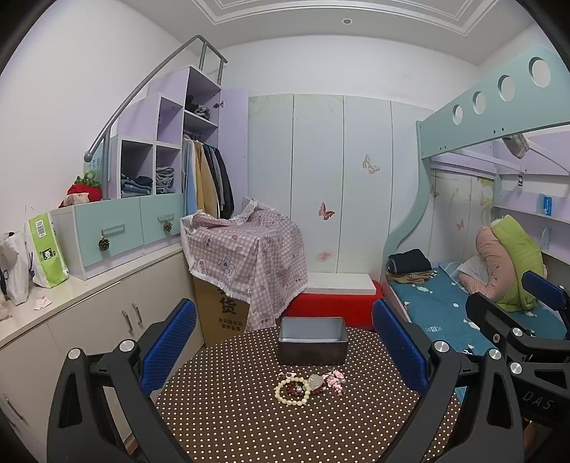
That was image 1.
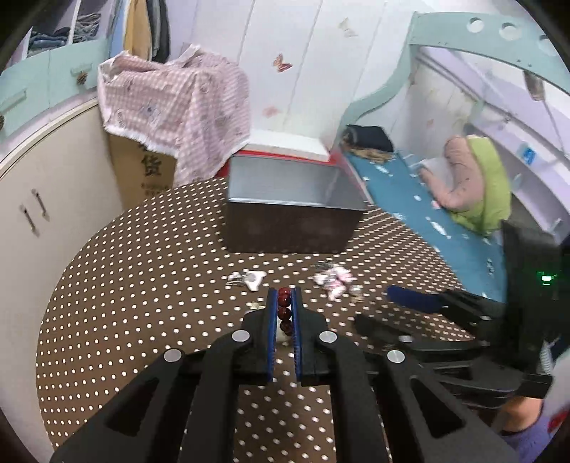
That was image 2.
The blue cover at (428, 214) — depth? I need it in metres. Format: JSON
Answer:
{"value_m": 1.02}
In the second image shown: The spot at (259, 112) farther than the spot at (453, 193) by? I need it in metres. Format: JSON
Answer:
{"value_m": 0.28}
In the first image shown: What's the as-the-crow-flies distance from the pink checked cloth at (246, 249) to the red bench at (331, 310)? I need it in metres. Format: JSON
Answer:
{"value_m": 0.82}
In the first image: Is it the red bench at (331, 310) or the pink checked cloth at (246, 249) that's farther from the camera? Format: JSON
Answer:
{"value": "red bench"}
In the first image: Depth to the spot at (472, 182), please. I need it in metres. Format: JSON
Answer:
{"value_m": 1.39}
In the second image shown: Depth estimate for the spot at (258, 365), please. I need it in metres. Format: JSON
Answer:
{"value_m": 0.07}
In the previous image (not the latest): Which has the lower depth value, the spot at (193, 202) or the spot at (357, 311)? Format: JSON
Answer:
{"value": "spot at (193, 202)"}
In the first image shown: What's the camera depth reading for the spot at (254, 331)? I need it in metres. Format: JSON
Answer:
{"value_m": 0.54}
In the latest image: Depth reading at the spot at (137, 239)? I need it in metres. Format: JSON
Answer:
{"value_m": 0.22}
